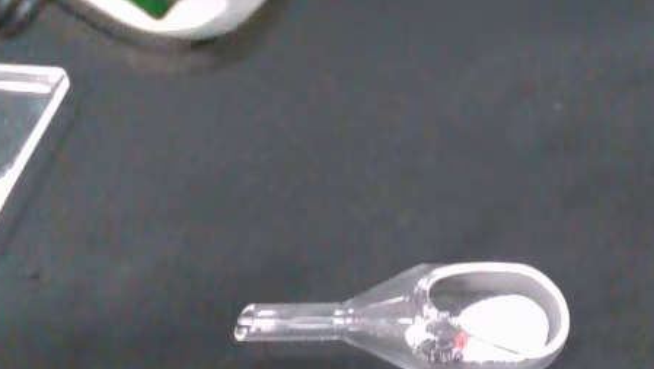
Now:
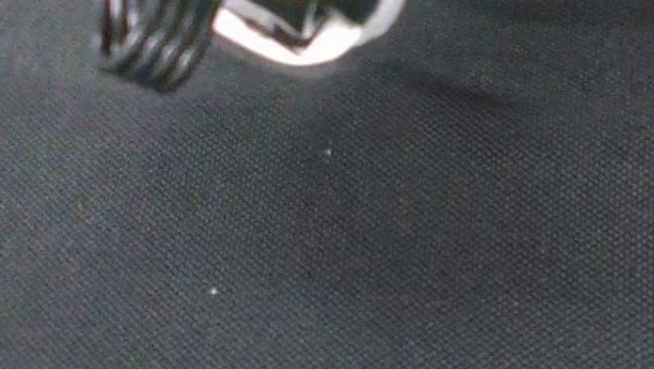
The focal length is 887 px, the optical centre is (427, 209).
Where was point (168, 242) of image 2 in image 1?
out of view
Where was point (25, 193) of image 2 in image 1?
out of view
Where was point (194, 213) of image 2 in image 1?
out of view
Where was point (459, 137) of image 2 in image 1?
out of view
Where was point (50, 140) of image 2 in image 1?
out of view
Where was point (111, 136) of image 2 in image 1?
out of view
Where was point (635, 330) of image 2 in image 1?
out of view
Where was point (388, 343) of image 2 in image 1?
out of view
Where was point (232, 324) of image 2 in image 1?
out of view
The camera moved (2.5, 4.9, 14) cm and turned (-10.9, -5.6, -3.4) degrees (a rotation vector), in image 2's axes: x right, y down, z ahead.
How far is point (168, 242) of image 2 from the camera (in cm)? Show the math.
Same point in image 1: out of view, so can't triangulate
Estimated depth ≈ 12.7 cm
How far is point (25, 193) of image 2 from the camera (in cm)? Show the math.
Same point in image 1: out of view, so can't triangulate
Estimated depth ≈ 13.4 cm
